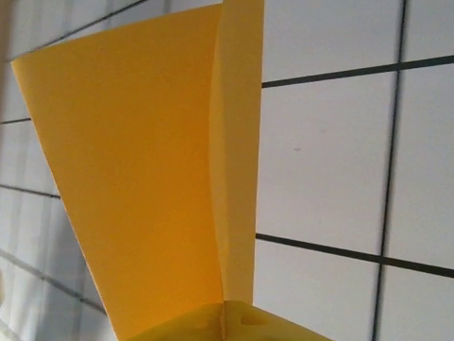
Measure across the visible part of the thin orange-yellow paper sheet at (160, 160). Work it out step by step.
Actual size ≈ 6.3 cm
Edges: (62, 198), (258, 123)
Size in the image = √((258 - 62)² + (198 - 123)²) = 210 px
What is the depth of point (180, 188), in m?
0.107
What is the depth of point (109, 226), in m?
0.113
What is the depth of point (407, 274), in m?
0.182
